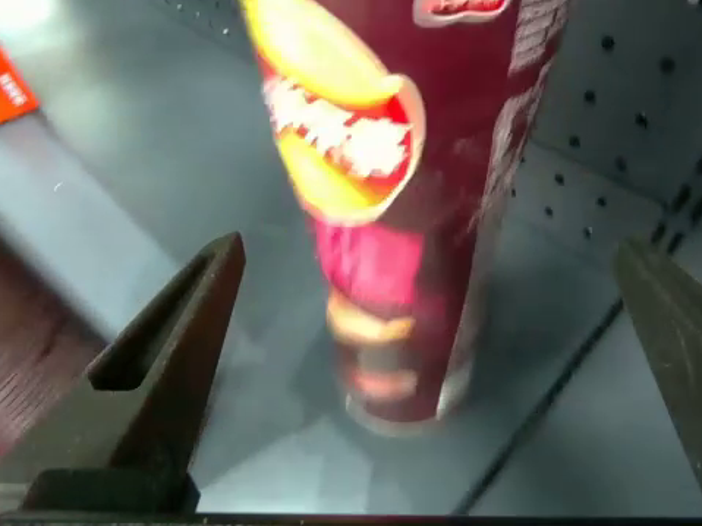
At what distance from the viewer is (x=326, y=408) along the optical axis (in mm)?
230

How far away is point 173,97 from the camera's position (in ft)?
1.350

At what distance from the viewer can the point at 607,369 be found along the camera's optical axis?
20.2cm

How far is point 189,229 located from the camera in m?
0.316

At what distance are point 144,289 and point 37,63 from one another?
321mm

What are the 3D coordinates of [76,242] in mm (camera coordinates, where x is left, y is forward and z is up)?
(174, 320, 13)

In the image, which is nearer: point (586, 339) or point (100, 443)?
point (100, 443)

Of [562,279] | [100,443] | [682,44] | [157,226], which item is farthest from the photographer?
[157,226]

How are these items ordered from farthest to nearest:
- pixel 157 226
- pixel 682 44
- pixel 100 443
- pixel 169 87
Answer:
1. pixel 169 87
2. pixel 157 226
3. pixel 682 44
4. pixel 100 443

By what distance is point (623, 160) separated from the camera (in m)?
0.220

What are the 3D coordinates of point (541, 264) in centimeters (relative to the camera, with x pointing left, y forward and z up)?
(-10.0, 24.6, -0.1)

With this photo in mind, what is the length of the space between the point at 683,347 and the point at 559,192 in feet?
0.624

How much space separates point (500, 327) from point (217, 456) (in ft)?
0.472

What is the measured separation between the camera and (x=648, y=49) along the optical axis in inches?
7.20

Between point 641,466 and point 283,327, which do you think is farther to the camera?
point 283,327

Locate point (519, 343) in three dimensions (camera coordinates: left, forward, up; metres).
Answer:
(-0.079, 0.219, -0.038)

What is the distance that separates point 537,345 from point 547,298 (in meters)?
0.028

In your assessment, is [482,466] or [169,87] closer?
[482,466]

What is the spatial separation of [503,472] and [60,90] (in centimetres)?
46.3

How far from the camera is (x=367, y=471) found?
0.204 meters

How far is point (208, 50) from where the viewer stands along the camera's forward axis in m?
0.453

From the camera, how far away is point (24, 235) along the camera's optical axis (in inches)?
12.93

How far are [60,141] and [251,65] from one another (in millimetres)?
163
